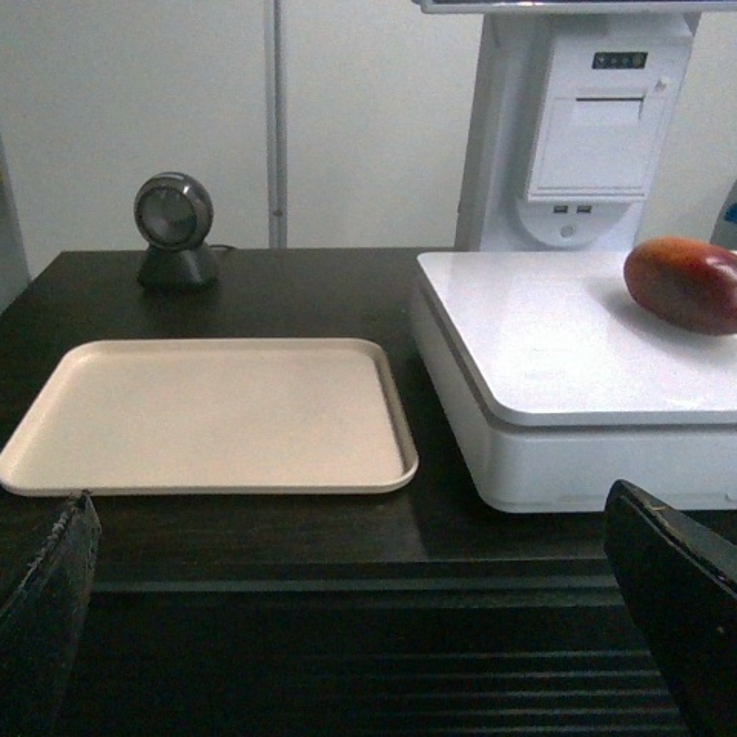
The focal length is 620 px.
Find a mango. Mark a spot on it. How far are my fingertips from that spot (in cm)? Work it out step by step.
Where the fingertips would meet: pixel (345, 519), depth ~ 10.0 cm
Mango: pixel (696, 286), depth ~ 40.8 cm
Forward = object depth - fingertip depth = 40.8 - 10.0 = 30.8 cm
Right of the fingertips ~ 26.2 cm
Down from the fingertips ~ -8.5 cm
Distance = sqrt(forward**2 + right**2 + down**2) = sqrt(30.8**2 + 26.2**2 + (-8.5)**2) = 41.3 cm
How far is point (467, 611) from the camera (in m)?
0.372
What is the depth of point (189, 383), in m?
0.552
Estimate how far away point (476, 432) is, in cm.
39.3
